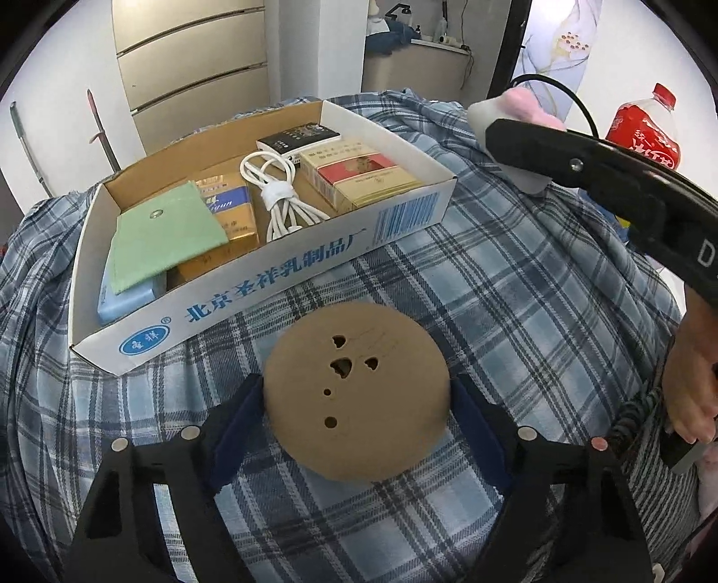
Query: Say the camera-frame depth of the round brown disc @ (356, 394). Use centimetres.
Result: 10.2 centimeters
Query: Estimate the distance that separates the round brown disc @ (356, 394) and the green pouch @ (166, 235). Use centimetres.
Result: 13.3 centimeters
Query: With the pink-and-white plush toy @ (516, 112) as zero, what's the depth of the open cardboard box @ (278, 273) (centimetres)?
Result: 5.9 centimeters
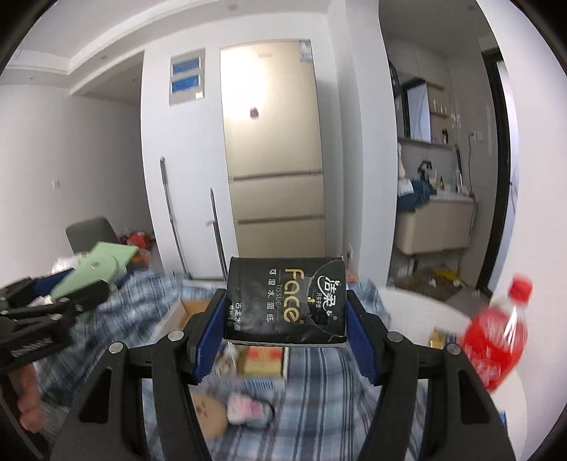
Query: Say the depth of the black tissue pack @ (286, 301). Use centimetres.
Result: 10.4 centimeters
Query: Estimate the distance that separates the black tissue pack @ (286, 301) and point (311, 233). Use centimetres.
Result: 115.9 centimeters
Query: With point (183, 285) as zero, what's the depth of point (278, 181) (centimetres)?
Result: 59.9 centimeters
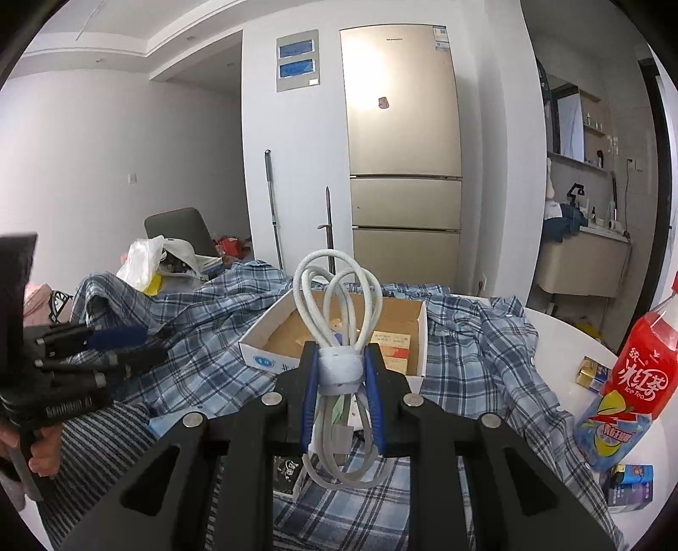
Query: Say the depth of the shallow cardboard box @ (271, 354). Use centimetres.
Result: 31.2 centimeters
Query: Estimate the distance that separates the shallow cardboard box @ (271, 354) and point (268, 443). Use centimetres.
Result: 26.3 centimeters
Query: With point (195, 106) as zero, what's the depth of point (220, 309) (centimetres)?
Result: -191.7 centimeters
